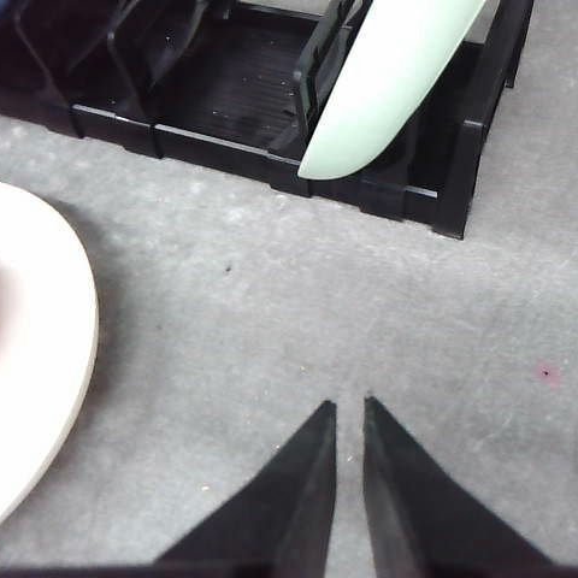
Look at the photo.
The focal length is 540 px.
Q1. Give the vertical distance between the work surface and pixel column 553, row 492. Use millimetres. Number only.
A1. 0

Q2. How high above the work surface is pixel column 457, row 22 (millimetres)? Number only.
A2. 125

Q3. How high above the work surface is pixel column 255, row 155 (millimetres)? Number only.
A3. 21

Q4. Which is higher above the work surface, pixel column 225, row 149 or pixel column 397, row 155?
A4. pixel column 397, row 155

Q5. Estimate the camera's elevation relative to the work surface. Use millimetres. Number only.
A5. 234

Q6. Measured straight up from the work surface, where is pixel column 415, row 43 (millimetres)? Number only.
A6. 126

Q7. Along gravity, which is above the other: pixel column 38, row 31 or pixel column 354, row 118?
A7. pixel column 354, row 118

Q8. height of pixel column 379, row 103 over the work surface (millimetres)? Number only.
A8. 108

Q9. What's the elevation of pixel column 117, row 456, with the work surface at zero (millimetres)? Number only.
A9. 0

